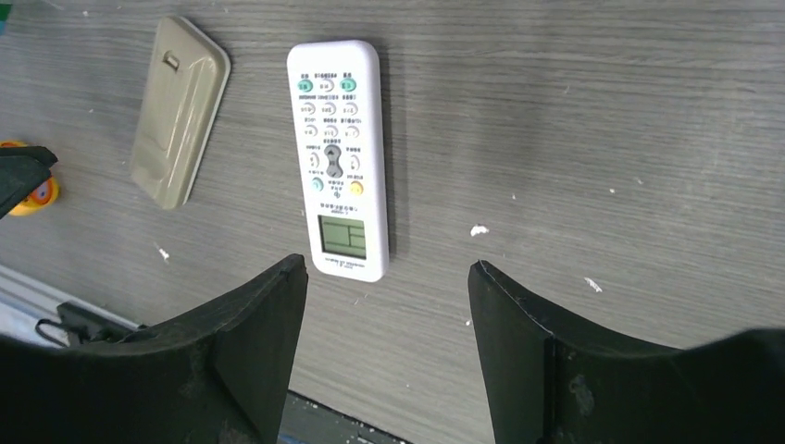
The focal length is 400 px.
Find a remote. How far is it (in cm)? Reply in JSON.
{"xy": [333, 67], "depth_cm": 19.5}
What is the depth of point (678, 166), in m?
0.17
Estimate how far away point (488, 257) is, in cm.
22.5
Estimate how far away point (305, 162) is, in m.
0.22
